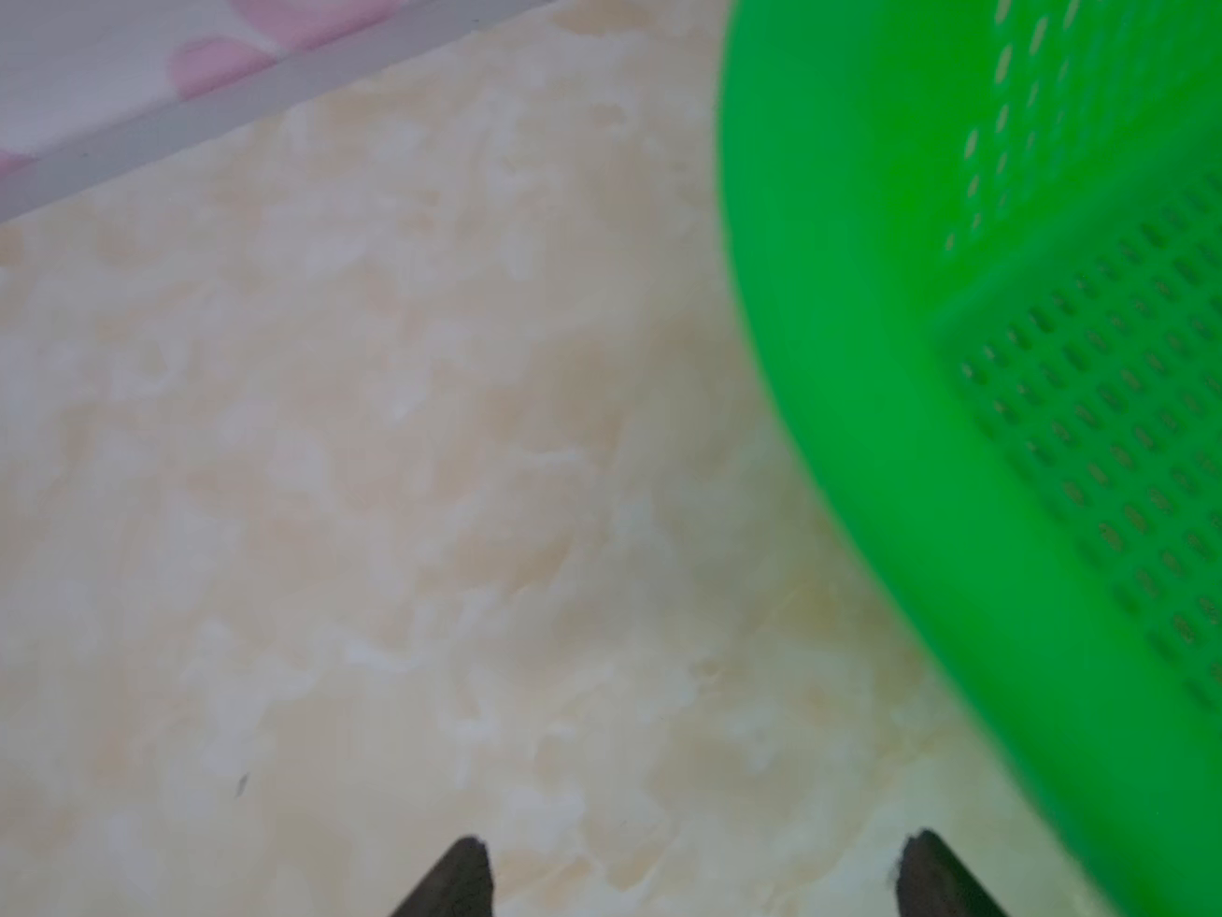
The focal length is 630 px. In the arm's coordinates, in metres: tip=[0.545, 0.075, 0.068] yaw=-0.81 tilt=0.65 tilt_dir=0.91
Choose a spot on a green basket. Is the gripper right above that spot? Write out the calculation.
Green basket: pixel (1158, 222)
Going straight down, the gripper lands at: (709, 788)
Error right in the image ≈ 0.110 m
Error up in the image ≈ 0.123 m
Image right, in the arm's axes = (cos(yaw), sin(yaw)) = (cos(-0.81), sin(-0.81)) = (0.689, -0.724)
Image up, in the arm's axes = (-sin(yaw), cos(yaw)) = (0.724, 0.689)
Move = error right * image right + error up * image up = 0.110 * (0.689, -0.724) + 0.123 * (0.724, 0.689) = (0.165, 0.005) m
New position = tip + move = (0.545, 0.075) + (0.165, 0.005) = (0.710, 0.080) m
Length of the move = sqrt(0.165^2 + 0.005^2) = 0.165 m
Lined up (within 0.02 m)? 0.165 >= 0.02, so no
